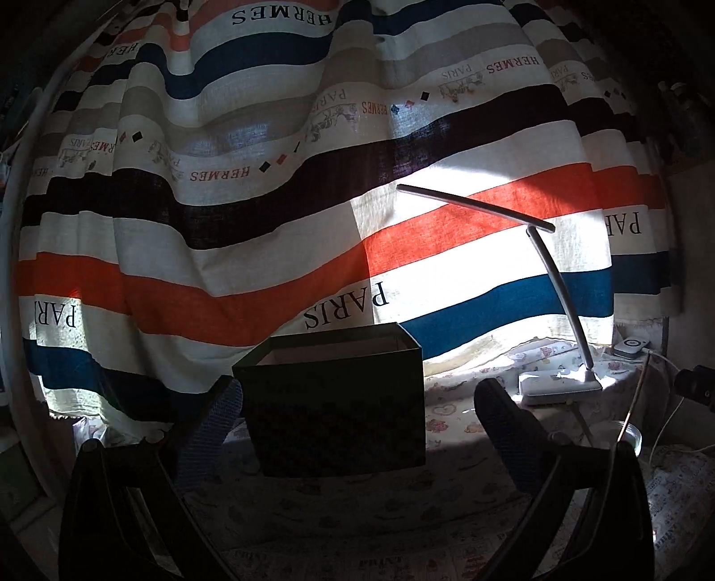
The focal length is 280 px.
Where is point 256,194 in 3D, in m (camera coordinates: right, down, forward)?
(-0.126, -0.132, 0.314)

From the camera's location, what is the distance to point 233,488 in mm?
260

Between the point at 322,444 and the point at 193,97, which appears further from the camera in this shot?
the point at 193,97

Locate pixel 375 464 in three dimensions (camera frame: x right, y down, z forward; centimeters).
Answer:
(1.9, 16.5, 23.8)

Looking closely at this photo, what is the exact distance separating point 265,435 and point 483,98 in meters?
0.512

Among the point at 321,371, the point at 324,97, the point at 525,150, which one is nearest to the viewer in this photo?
the point at 321,371

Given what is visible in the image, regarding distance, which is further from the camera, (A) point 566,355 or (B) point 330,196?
(A) point 566,355

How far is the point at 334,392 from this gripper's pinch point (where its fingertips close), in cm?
11.0

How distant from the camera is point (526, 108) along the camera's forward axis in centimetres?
25.4

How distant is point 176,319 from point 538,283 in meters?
0.482

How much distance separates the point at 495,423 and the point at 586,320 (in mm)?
328

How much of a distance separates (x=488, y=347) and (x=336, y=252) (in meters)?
0.265

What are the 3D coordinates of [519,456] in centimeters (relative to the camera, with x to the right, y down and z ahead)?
(5.3, 5.1, 6.6)

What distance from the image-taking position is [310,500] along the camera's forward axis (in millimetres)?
261

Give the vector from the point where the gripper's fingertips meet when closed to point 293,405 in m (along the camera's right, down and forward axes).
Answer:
(-0.056, 0.061, 0.099)

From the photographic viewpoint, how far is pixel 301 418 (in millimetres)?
231

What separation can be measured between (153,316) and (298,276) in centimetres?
18.1

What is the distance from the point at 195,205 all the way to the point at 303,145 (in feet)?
0.542

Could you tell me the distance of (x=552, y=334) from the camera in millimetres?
347

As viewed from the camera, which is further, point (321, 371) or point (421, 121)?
point (421, 121)

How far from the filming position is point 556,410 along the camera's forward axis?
26.6 centimetres

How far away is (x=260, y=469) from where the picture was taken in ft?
0.777

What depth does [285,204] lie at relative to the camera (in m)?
0.282

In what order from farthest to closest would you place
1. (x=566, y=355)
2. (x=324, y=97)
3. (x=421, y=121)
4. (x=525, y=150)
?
(x=566, y=355) → (x=421, y=121) → (x=525, y=150) → (x=324, y=97)

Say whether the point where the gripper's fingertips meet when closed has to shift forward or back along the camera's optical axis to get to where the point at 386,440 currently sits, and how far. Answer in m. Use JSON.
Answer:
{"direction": "forward", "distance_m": 0.104}

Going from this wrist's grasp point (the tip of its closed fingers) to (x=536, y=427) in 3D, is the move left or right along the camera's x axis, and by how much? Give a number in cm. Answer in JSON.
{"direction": "right", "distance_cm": 5.8}

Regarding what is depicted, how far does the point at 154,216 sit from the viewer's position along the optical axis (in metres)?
0.239
